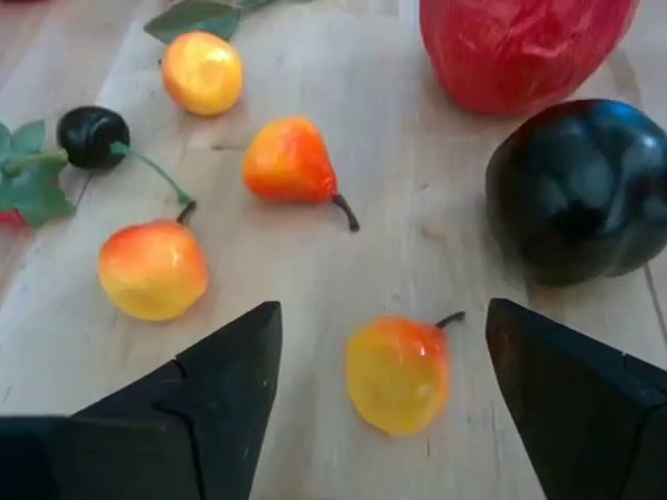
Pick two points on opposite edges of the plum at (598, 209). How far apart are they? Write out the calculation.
True size ≈ 5.5 cm
Edge pixels: (553, 107), (626, 272)
Size in pixels = sqrt((626 - 553)^2 + (272 - 107)^2) = 180 px
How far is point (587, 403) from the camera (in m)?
0.069
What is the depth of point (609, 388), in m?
0.064
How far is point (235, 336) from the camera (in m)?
0.084
